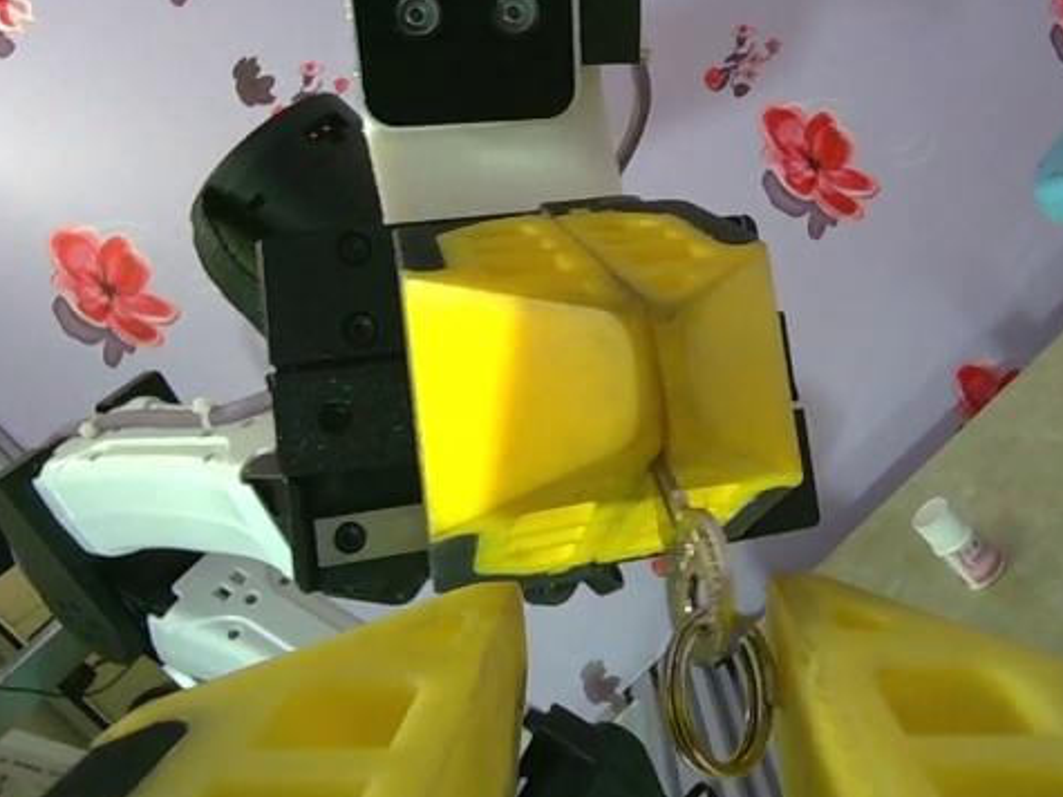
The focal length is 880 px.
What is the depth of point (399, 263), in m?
0.121
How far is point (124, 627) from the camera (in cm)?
42.0
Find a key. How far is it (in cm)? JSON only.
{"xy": [690, 549], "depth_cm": 8.7}
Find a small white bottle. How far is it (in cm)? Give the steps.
Position in the image: (956, 540)
Endpoints: (920, 507), (995, 581)
Span in the image = √((995 − 920)² + (581 − 507)²) = 105 px
Physical span ≈ 5.9 cm
Distance = focal length × physical span / span in the image = 880 × 5.9 / 105 = 49.4 cm
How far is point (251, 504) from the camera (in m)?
0.308
